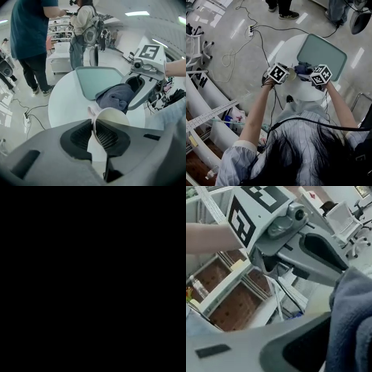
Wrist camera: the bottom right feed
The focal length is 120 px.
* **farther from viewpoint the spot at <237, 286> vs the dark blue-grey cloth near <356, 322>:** the spot at <237, 286>
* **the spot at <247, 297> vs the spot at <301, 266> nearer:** the spot at <301, 266>
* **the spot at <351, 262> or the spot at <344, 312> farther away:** the spot at <351, 262>
